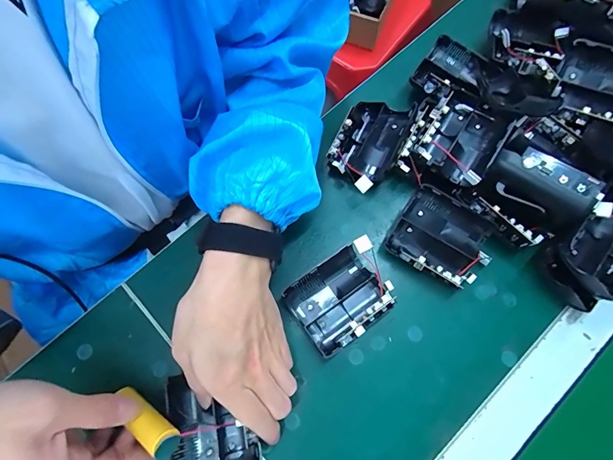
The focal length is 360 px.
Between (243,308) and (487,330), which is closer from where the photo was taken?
(243,308)

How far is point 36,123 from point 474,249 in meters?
0.338

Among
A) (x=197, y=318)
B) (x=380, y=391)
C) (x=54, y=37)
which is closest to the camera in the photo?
(x=54, y=37)

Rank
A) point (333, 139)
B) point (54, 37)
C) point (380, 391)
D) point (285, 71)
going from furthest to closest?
1. point (333, 139)
2. point (380, 391)
3. point (285, 71)
4. point (54, 37)

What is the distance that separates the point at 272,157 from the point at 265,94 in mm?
65

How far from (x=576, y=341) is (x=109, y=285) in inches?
18.44

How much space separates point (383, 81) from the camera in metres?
0.392

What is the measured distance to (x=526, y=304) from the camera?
0.326 metres

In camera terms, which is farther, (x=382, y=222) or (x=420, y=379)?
(x=382, y=222)

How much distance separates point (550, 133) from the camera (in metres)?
0.334

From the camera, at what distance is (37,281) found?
14.36 inches

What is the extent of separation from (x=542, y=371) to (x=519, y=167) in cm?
17.7

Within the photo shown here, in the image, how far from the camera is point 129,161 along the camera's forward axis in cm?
26.8

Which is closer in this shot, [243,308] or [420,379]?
[243,308]

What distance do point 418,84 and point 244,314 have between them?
281mm

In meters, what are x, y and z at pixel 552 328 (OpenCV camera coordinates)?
(0.219, 0.088, 0.315)

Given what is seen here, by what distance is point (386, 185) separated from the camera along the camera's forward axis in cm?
36.7

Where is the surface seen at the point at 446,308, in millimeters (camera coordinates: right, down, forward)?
(128, 72, 326)

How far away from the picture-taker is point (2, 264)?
0.335 m

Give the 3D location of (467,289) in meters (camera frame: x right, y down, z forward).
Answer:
(0.147, 0.054, 0.325)

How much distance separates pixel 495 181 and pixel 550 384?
0.179 metres

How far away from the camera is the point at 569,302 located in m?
0.314

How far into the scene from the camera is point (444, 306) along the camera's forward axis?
32.6 centimetres
